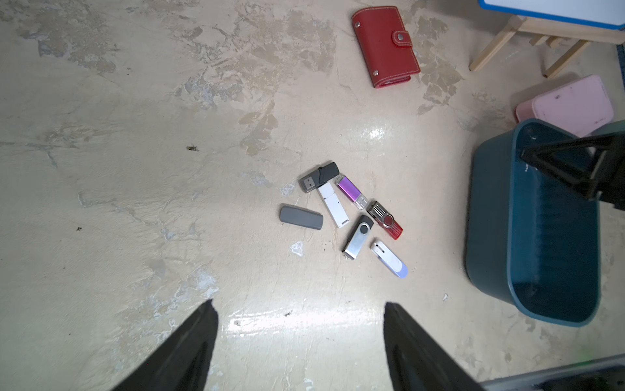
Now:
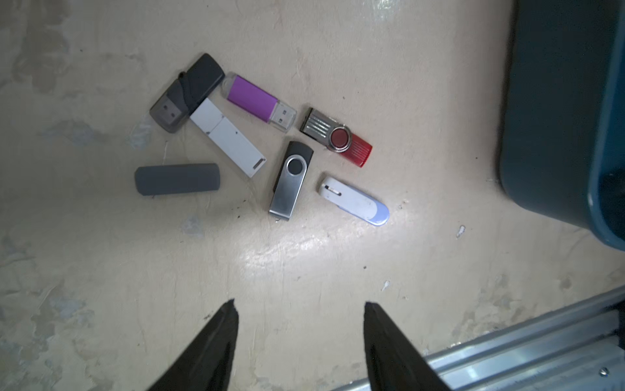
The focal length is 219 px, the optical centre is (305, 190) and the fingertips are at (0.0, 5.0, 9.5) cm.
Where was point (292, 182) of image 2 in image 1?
[361, 237]
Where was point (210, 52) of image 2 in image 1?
[334, 161]
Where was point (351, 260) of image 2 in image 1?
[381, 297]
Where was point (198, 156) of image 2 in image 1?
[313, 208]
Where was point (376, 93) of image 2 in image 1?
[406, 203]
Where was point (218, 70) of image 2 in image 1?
[337, 171]
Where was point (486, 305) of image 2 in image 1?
[460, 359]
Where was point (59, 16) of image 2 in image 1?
[272, 126]
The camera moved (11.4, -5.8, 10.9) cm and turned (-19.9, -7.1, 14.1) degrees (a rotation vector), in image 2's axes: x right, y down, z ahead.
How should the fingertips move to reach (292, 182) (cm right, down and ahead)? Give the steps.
In image 1: (361, 237)
Lens distortion: small
Corrected for the turn = (361, 237) rotated by (19.9, 7.1, -14.1) degrees = (392, 142)
Shift in x = 392 − 292 = 100 px
Pixels from centre = 392 − 305 = 87 px
Depth = (focal length × move right − pixels from centre × move ahead) ÷ shift = (219 × 11.4 − 87 × 10.9) ÷ 100 = (2496.6 − 948.3) ÷ 100 = 1548.3 ÷ 100 = 15.5 cm
Right of the camera = (x − centre x) × depth ÷ focal length = (292 − 305) × 15.5 ÷ 219 = -0.9 cm
Down from the camera = (y − centre y) × depth ÷ focal length = (182 − 190) × 15.5 ÷ 219 = -0.6 cm
From the fingertips = (right, down, depth) − fingertips = (-0.9, -0.6, 15.5) − (0.0, 5.0, 9.5) = (-0.9, -5.6, 6.0) cm
Is that point where the fingertips would close? no
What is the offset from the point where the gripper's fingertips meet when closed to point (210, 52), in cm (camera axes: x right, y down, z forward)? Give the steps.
In image 1: (334, 161)
Lens distortion: small
Corrected for the turn = (334, 161) rotated by (19.9, 7.1, -14.1) degrees = (348, 64)
Shift in x = 348 − 210 = 138 px
Pixels from centre = 348 − 305 = 43 px
Depth = (focal length × move right − pixels from centre × move ahead) ÷ shift = (219 × 11.4 − 43 × 10.9) ÷ 138 = (2496.6 − 468.7) ÷ 138 = 2027.9 ÷ 138 = 14.7 cm
Right of the camera ≈ -6.3 cm
Down from the camera ≈ -8.7 cm
From the fingertips = (right, down, depth) − fingertips = (-6.3, -8.7, 14.7) − (0.0, 5.0, 9.5) = (-6.3, -13.7, 5.2) cm
Is that point where the fingertips would close? no
